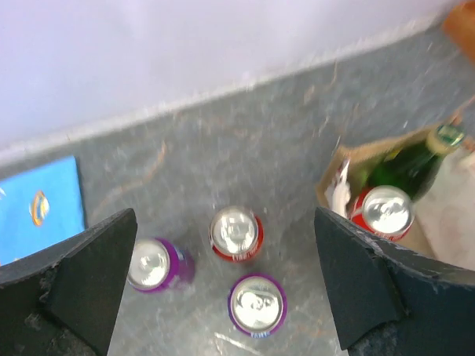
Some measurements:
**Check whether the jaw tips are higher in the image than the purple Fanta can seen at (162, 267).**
Yes.

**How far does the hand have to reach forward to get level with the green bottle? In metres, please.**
It's 0.139 m.

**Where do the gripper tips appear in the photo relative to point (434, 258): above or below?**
The gripper tips appear above point (434, 258) in the photo.

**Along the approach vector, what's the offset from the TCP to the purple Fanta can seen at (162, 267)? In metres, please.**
Roughly 0.059 m ahead of the tips.

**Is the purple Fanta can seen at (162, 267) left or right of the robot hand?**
Left, no doubt.

